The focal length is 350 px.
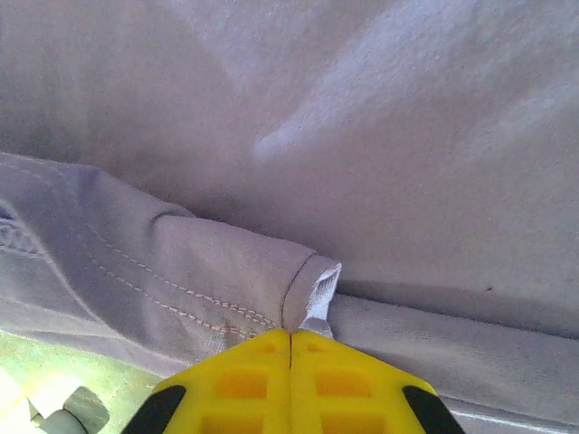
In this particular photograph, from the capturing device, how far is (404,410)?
0.185 ft

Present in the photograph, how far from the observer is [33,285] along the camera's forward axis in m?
0.127

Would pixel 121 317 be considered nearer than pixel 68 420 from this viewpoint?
Yes

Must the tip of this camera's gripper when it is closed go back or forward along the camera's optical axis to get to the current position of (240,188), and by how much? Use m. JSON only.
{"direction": "forward", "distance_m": 0.020}

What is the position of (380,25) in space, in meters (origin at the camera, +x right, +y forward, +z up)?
(0.019, 0.075, 0.040)

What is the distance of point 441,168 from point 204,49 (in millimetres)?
69

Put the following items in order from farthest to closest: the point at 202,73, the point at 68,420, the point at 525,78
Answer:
the point at 68,420
the point at 202,73
the point at 525,78

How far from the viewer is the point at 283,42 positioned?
85 mm

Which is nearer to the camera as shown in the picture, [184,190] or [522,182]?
[522,182]

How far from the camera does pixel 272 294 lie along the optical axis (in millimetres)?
98

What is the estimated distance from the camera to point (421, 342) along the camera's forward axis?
0.331 feet

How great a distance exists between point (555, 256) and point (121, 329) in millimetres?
128

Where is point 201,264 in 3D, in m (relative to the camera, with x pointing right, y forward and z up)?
(-0.029, 0.110, -0.016)

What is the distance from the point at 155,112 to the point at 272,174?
44 millimetres

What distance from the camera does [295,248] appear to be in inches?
4.04

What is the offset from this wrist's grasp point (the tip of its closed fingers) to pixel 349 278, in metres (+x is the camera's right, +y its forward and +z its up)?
(0.018, 0.019, 0.014)

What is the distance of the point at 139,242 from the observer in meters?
0.117

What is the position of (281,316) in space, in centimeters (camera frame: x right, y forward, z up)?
(-0.3, 9.7, -2.8)

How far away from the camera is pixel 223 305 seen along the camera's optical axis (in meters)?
0.108

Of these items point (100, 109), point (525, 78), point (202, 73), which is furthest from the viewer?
point (100, 109)

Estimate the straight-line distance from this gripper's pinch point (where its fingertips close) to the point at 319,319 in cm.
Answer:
1.5

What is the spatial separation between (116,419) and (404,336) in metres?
0.308

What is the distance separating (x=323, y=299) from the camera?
10.3 cm

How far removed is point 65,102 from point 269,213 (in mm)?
88

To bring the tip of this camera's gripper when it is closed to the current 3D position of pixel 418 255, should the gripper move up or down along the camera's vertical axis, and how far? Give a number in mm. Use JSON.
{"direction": "up", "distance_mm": 24}

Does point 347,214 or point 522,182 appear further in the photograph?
point 347,214

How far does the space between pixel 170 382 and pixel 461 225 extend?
7.5cm
